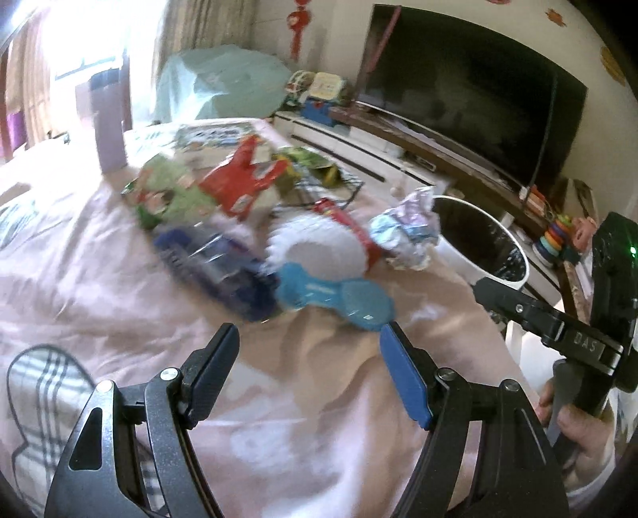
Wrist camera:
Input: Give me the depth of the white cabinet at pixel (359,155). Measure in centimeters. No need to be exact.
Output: 119 cm
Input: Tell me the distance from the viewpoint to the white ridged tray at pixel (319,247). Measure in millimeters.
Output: 186 mm
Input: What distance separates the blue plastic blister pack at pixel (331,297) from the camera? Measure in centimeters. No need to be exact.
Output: 18 cm
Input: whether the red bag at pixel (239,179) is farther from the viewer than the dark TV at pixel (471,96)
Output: no
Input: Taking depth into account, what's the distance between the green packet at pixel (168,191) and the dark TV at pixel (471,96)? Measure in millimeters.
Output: 1310 mm
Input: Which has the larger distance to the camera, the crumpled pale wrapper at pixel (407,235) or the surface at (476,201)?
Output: the surface at (476,201)
